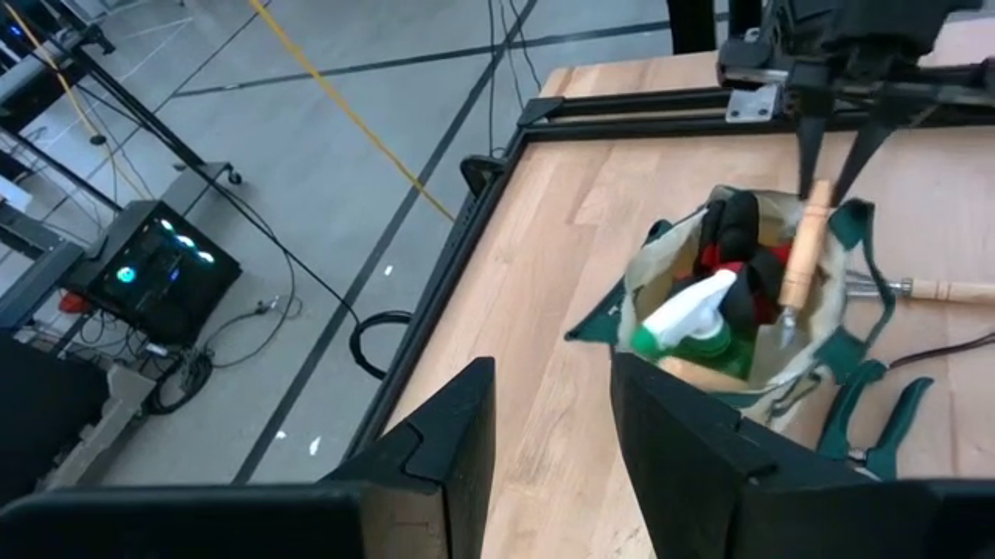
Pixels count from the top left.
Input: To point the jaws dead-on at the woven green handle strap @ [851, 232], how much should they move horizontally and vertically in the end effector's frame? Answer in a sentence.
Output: It's 23.1 cm right and 2.8 cm down.
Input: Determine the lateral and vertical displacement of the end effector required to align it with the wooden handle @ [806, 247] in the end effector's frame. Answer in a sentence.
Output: Go 19.7 cm right and 3.7 cm down.
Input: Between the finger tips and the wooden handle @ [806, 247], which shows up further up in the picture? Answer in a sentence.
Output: The wooden handle @ [806, 247] is further up in the picture.
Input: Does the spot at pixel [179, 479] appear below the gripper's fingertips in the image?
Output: Yes.
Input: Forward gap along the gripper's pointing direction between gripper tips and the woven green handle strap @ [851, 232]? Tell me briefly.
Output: Roughly 24.1 cm ahead of the tips.
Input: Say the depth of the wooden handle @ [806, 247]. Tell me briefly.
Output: Close to 34.2 cm.
